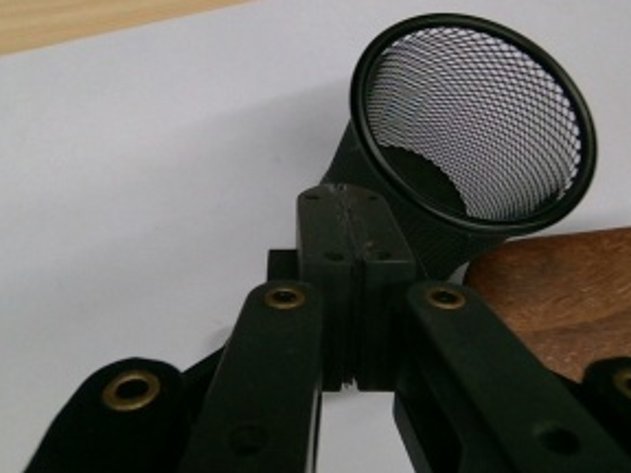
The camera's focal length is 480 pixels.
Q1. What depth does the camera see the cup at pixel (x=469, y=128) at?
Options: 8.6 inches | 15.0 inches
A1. 8.6 inches

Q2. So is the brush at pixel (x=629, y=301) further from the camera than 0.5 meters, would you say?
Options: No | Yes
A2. No

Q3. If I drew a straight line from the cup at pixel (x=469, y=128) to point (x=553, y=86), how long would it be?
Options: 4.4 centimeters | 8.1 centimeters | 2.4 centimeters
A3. 4.4 centimeters

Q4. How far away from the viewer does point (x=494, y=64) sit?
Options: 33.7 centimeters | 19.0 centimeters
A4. 19.0 centimeters

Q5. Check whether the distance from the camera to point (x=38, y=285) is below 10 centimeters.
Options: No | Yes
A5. No

